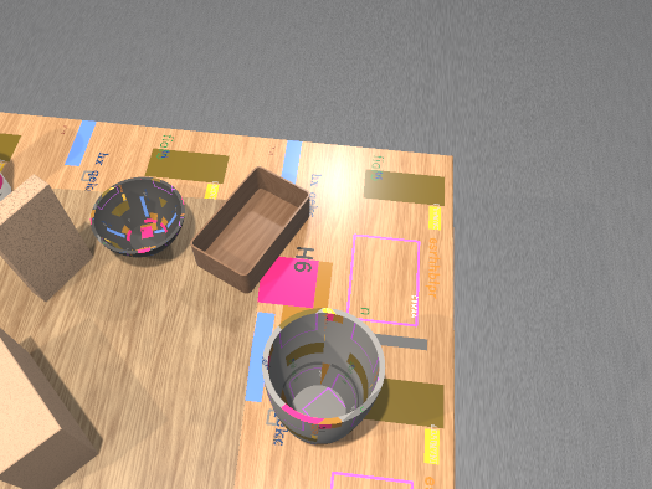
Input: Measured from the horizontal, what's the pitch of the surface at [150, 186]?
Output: 69°
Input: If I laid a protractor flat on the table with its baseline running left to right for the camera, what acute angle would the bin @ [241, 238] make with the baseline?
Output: 58°
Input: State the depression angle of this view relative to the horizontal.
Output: 58°
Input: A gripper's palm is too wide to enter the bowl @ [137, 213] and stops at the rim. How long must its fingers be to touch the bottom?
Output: 4.5cm
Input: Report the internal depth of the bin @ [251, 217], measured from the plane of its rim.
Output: 3.8cm
